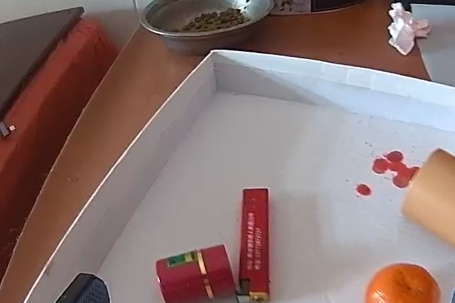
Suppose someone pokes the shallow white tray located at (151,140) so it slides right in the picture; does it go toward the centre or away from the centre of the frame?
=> Toward the centre.
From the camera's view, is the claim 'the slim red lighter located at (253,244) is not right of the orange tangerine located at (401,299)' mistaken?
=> No.
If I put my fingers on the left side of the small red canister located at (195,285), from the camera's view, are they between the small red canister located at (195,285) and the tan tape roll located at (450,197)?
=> No.
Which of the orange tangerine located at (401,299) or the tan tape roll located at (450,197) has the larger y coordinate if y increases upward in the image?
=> The tan tape roll.
